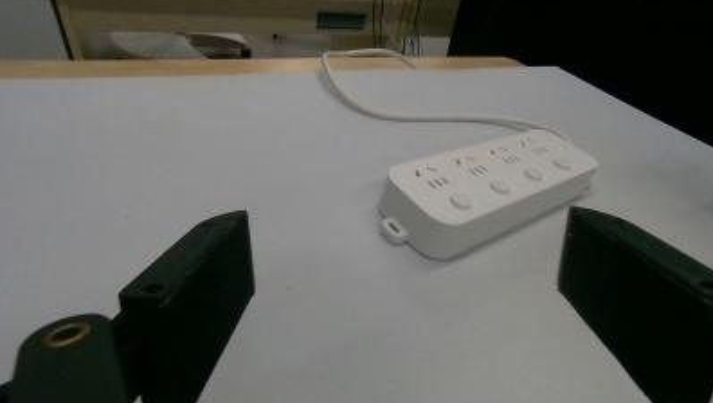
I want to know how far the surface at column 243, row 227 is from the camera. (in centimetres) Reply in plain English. The camera sees the surface at column 243, row 227 at a depth of 9.5 centimetres.
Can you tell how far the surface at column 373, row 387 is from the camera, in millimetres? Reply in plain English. Measured from the camera, the surface at column 373, row 387 is 183 millimetres away.
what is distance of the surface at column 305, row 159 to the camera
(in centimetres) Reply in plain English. The depth of the surface at column 305, row 159 is 32.5 centimetres.
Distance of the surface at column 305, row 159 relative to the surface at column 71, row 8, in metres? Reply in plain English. The estimated distance from the surface at column 305, row 159 to the surface at column 71, row 8 is 1.272 metres.
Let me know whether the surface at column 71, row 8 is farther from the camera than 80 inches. Nope.
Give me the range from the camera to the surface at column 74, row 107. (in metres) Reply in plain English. Seen from the camera, the surface at column 74, row 107 lies at a depth of 0.333 metres.
